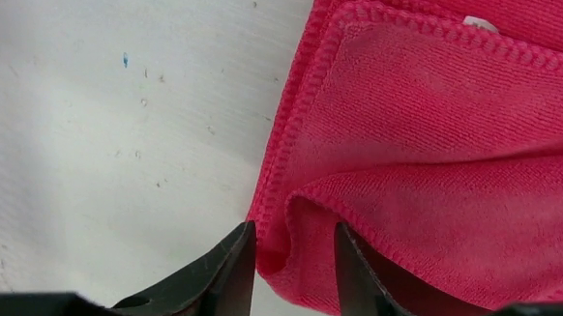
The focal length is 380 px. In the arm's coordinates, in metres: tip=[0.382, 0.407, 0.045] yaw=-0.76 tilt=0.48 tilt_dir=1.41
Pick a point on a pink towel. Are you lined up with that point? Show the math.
Pink towel: pixel (432, 131)
Spot straight below the gripper: (298, 219)
Gap right in the image ~ 0.046 m
Gap up in the image ~ 0.040 m
Image right, in the arm's axes = (cos(yaw), sin(yaw)) = (cos(-0.76), sin(-0.76)) = (0.725, -0.689)
Image up, in the arm's axes = (-sin(yaw), cos(yaw)) = (0.689, 0.725)
Move = gap right * image right + gap up * image up = 0.046 * (0.725, -0.689) + 0.040 * (0.689, 0.725) = (0.061, -0.003) m
New position = tip + move = (0.382, 0.407) + (0.061, -0.003) = (0.443, 0.404) m
Length of the move = sqrt(0.061**2 + (-0.003)**2) = 0.061 m
Lined up (within 0.02 m)? 0.061 >= 0.02, so no
